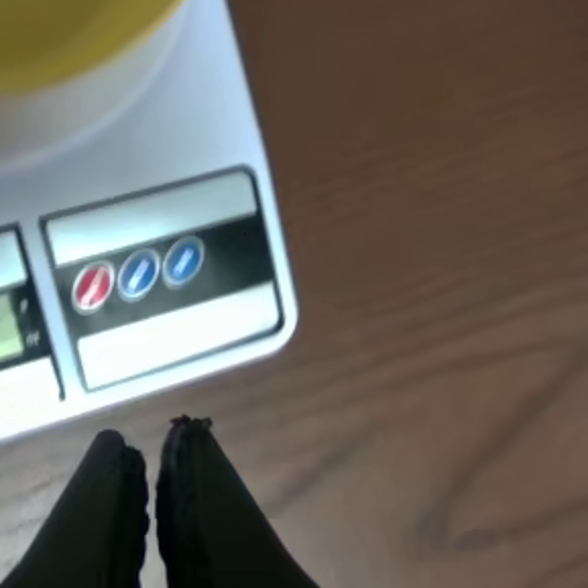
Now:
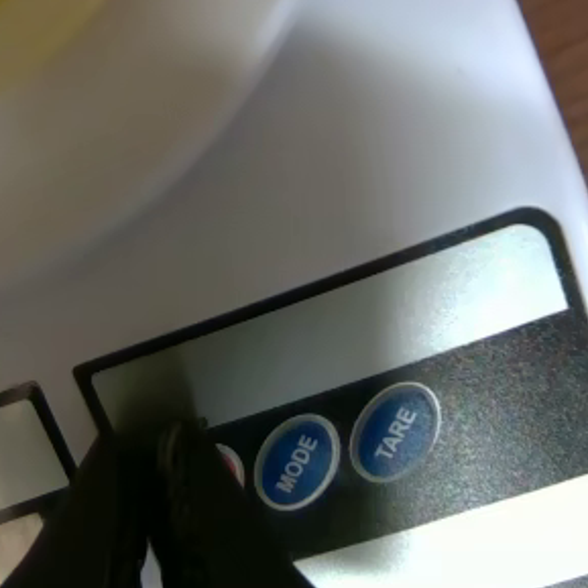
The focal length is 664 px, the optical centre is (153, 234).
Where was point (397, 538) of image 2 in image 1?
[180, 311]
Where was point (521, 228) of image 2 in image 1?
[240, 173]
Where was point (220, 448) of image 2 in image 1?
[106, 264]
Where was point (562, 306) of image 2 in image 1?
[253, 209]
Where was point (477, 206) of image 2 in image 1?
[223, 162]
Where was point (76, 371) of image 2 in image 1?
[40, 218]
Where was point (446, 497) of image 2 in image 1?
[202, 292]
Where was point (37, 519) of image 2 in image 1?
[7, 297]
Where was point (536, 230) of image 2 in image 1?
[246, 174]
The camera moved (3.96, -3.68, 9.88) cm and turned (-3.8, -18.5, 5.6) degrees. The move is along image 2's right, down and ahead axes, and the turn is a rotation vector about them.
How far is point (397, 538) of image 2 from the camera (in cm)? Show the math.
In image 1: (180, 311)
Lens distortion: small
With the camera's turn undone = (180, 311) rotated by (3.8, 18.5, -5.6) degrees = (410, 256)
Disparity in y = 256 - 538 = -282 px
Pixels from centre = 256 - 234 = 22 px
Depth = (focal length × move down - pixels from centre × move ahead) / disparity = (664 × (-3.68) - 22 × 9.88) / (-282) = (-2443.52 - 217.36) / (-282) = -2660.88 / (-282) = 9.4 cm
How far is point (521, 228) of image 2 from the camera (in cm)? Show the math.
In image 1: (240, 173)
Lens distortion: small
With the camera's turn undone = (240, 173) rotated by (3.8, 18.5, -5.6) degrees = (468, 99)
Disparity in y = 99 - 228 = -129 px
Pixels from centre = 99 - 234 = -135 px
Depth = (focal length × move down - pixels from centre × move ahead) / disparity = (664 × (-3.68) - (-135) × 9.88) / (-129) = (-2443.52 - (-1333.8)) / (-129) = -1109.72 / (-129) = 8.6 cm
